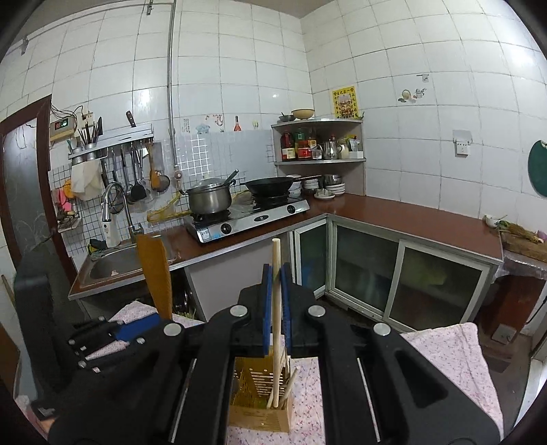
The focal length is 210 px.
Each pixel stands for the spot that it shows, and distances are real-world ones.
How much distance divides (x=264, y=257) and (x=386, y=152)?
3.909ft

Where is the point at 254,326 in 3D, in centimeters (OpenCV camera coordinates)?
(-0.7, 4.1, 7.2)

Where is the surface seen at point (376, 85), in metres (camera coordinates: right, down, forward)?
(0.801, -1.034, 1.258)

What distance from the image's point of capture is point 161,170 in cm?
117.6

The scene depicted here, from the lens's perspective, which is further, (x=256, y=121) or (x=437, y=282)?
(x=256, y=121)

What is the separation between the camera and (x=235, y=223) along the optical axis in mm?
1057

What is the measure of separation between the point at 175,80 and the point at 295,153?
1096 mm

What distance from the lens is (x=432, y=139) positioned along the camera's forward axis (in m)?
1.06

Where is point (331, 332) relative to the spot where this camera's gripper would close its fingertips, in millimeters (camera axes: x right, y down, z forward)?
(19, 3, -65)

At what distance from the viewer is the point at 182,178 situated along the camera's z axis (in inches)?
51.18

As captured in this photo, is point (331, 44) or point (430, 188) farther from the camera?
point (331, 44)

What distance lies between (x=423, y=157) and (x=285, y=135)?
3.584 feet

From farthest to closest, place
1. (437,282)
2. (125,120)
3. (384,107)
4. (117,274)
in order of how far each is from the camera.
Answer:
(384,107)
(125,120)
(437,282)
(117,274)

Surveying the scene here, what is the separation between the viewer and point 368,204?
4.669 feet

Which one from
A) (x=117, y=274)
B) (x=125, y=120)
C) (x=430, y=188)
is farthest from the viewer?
(x=430, y=188)

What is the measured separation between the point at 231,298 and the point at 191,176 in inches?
33.14

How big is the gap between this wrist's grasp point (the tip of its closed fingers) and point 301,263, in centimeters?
121.9

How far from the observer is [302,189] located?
6.050ft

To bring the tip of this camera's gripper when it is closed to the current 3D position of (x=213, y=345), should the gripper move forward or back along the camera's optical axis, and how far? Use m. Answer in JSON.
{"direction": "back", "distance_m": 0.072}

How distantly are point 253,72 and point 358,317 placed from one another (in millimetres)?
2056

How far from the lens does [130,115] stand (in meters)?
1.00

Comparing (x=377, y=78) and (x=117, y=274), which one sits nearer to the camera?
(x=117, y=274)

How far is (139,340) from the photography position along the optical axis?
135 millimetres

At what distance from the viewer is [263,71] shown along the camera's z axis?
147.2cm

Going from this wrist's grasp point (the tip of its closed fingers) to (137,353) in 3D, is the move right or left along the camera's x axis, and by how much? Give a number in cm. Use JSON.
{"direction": "left", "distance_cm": 4.7}

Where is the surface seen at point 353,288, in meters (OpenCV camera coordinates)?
(0.556, 0.487, 1.345)

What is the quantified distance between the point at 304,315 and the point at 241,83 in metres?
1.74
